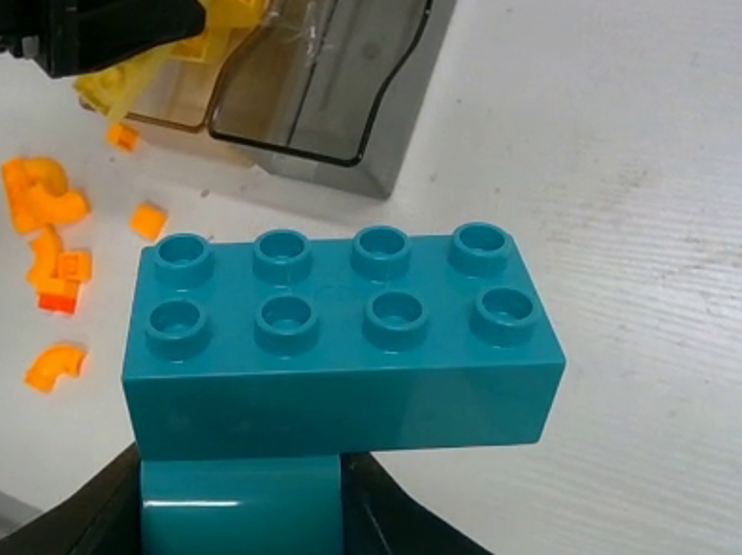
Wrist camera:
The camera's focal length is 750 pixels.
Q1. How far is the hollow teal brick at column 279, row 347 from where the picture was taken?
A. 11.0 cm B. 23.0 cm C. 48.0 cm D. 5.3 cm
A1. A

